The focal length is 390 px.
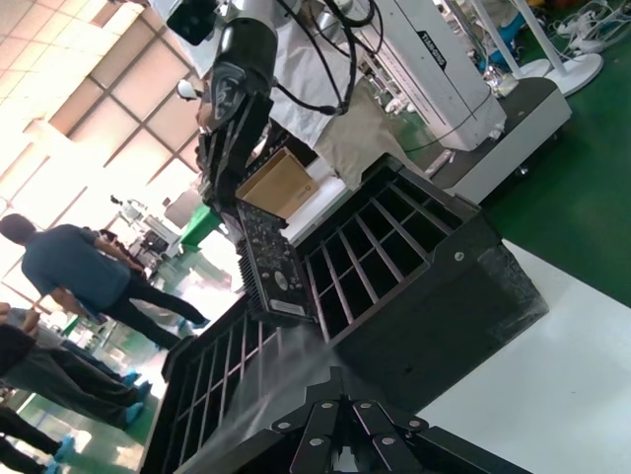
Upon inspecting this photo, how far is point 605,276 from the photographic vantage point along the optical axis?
1137mm

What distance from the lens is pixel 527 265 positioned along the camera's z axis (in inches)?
19.05

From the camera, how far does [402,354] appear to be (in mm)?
416

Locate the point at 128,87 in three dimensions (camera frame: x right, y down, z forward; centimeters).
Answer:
(-292.8, -233.8, 607.6)

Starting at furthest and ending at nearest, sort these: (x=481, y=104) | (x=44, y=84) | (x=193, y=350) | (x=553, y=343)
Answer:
1. (x=44, y=84)
2. (x=481, y=104)
3. (x=193, y=350)
4. (x=553, y=343)

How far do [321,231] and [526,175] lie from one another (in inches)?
54.50

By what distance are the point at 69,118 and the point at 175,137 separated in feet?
5.44

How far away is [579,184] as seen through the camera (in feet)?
4.77

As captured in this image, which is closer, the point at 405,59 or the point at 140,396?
the point at 405,59

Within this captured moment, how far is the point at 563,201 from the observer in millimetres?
1449

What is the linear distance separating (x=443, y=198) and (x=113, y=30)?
23.271ft

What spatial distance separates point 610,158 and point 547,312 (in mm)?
1377

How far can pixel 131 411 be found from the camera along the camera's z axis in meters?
3.05

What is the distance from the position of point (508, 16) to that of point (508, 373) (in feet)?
9.46

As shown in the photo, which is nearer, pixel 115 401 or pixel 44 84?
pixel 115 401

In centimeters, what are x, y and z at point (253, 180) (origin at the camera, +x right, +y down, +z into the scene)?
(-22.7, -20.9, 147.3)

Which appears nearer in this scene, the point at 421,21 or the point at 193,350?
the point at 193,350

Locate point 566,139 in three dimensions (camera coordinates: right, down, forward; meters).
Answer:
(1.109, -0.418, 1.679)

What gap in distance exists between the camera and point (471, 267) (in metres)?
0.39

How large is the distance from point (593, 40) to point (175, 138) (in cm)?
574.0

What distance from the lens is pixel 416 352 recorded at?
417 mm

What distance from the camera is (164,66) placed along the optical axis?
239.49 inches

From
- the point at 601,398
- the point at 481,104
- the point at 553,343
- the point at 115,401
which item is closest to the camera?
the point at 601,398
